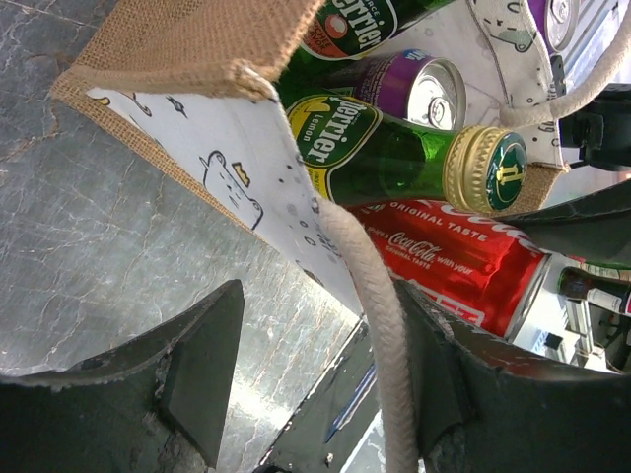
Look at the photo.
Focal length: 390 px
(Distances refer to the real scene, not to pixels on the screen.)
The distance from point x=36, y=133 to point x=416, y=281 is 202 mm.
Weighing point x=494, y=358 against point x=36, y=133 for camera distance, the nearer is point x=494, y=358.
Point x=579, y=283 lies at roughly 706 mm from the camera.
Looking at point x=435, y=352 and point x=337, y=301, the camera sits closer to point x=435, y=352.
